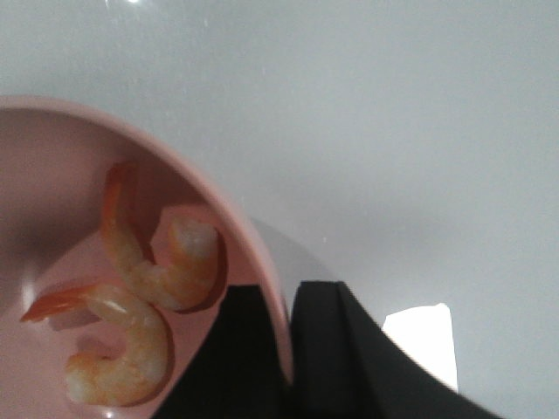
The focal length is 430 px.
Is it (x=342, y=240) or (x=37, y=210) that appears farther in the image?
(x=342, y=240)

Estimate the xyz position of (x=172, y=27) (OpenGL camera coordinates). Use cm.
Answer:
(-4.0, 6.6, -16.7)

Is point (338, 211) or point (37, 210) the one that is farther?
point (338, 211)

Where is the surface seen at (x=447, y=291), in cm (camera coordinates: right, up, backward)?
(6.5, -3.5, -16.4)

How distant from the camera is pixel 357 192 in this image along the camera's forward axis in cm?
16.5

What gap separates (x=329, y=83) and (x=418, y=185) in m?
0.052

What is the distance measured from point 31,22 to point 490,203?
0.190 meters

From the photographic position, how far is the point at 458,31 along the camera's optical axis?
0.160 m

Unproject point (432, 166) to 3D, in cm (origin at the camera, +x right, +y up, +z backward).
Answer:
(5.9, 1.2, -16.3)

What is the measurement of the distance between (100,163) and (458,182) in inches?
4.99

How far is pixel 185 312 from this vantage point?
152 mm

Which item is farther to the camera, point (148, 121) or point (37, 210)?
point (148, 121)

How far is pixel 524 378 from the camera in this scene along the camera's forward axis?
163 mm

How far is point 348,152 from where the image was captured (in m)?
0.165

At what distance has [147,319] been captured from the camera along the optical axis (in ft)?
0.494

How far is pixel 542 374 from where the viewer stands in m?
0.163

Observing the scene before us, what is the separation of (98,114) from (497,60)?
5.96 inches

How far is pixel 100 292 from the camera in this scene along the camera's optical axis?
150 mm

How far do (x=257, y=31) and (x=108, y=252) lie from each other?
0.098 m

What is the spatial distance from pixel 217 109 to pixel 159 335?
0.086 m

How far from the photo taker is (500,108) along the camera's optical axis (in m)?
0.161
